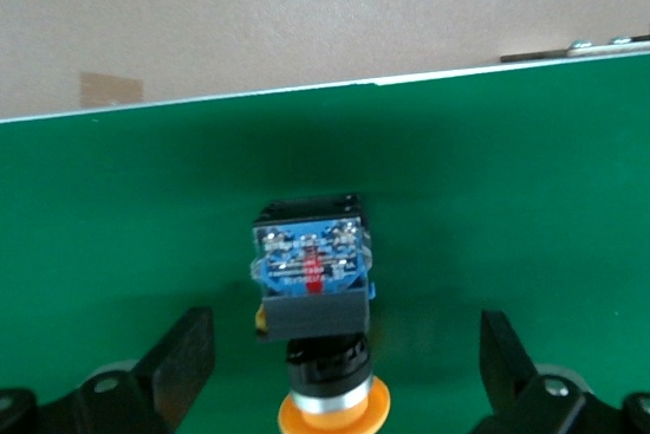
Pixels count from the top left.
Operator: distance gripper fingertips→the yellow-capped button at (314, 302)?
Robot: Distance is 32 millimetres.
